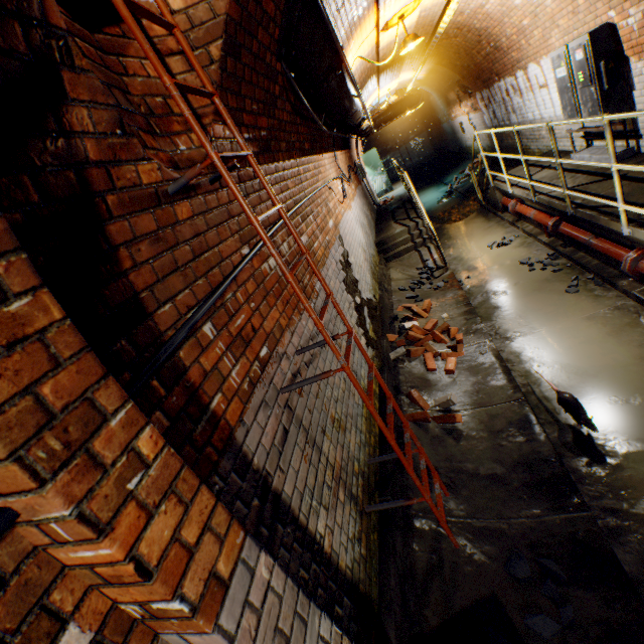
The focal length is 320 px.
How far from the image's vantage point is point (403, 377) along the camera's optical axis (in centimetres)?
433

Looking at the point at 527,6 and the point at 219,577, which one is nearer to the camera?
the point at 219,577

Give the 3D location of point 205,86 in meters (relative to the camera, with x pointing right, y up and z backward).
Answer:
(-0.60, 1.22, -1.66)

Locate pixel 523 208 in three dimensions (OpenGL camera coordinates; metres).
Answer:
(4.31, 2.42, -6.88)

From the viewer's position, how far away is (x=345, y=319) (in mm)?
2189

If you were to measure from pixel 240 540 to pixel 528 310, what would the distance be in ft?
17.0

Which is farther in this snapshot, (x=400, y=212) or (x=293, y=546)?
(x=400, y=212)

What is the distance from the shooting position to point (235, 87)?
219cm

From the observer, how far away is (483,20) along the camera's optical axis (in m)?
6.79

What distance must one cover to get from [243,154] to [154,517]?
1.62 metres

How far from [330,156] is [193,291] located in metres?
6.01

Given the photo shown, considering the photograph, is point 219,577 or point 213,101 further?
point 213,101

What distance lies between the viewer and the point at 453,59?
9828 millimetres

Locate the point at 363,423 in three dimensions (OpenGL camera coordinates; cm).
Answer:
(40, -98, -311)

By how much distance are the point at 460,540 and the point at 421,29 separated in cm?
1003

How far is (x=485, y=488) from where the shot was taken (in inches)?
113

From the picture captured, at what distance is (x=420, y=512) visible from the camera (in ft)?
9.00

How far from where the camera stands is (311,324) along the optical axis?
2.86 m

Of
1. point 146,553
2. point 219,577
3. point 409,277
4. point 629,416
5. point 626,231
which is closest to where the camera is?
point 146,553

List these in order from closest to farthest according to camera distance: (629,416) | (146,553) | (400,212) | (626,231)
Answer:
(146,553) < (629,416) < (626,231) < (400,212)

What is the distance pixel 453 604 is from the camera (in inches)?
86.6

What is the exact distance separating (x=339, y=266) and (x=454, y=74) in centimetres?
1112

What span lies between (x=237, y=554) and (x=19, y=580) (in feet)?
1.79
